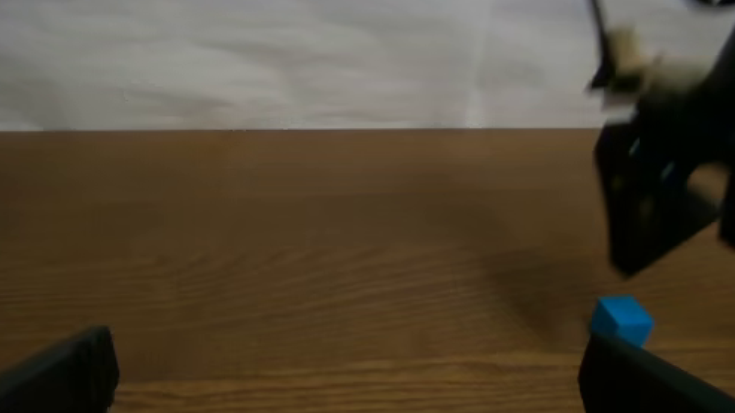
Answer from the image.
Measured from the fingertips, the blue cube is 11.9 inches away.
